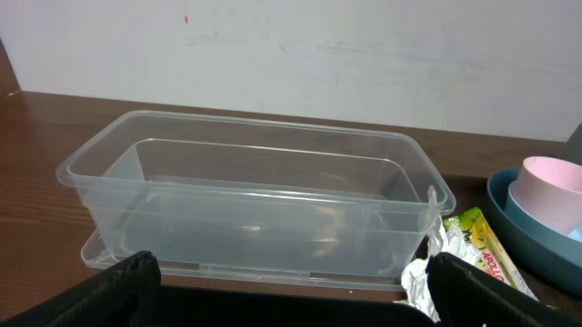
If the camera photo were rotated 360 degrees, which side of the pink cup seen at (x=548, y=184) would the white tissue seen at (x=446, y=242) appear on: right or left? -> Left.
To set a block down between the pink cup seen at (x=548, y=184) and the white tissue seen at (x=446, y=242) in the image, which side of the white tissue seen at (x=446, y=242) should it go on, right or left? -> Right.
